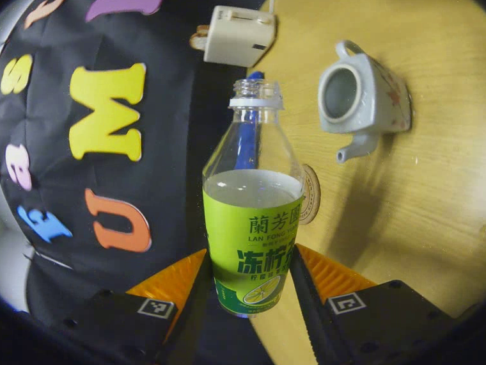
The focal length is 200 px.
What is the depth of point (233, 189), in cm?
9.8
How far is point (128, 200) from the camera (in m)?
0.590
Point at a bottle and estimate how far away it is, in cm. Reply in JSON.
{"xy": [251, 174], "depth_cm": 9.9}
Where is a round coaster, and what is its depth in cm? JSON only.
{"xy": [311, 201], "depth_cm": 25.7}
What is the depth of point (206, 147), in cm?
57.9
